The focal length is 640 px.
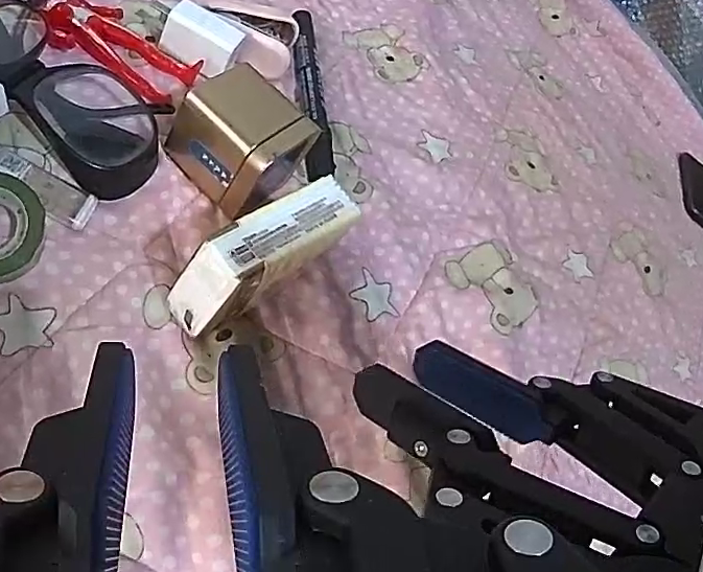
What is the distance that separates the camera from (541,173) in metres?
0.457

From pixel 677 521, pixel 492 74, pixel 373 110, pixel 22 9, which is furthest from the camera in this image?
pixel 492 74

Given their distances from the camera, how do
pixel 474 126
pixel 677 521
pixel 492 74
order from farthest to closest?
pixel 492 74, pixel 474 126, pixel 677 521

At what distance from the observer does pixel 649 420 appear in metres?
0.193

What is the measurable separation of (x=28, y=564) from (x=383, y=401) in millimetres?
146

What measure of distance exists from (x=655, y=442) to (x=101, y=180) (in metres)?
0.248

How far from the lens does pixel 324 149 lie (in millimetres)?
351

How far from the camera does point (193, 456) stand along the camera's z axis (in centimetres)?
24.6

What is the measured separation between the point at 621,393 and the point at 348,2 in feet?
1.173

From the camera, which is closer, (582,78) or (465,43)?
(465,43)

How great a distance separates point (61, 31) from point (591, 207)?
39.3cm

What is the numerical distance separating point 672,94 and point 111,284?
2.079ft

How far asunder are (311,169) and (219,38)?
0.089 metres

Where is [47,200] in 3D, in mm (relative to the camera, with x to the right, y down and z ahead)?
(-134, -37, 260)

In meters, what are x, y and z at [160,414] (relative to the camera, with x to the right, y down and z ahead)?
(-0.074, 0.053, 0.247)

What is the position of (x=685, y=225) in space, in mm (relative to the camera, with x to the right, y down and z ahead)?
(324, -44, 552)

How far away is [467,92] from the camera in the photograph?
0.462 meters

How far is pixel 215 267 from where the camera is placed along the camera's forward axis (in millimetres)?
234

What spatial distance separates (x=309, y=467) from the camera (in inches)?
3.68

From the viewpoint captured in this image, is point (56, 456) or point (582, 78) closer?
point (56, 456)

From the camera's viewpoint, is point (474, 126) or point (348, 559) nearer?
point (348, 559)

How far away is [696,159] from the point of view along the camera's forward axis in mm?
619

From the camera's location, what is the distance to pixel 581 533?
145 mm
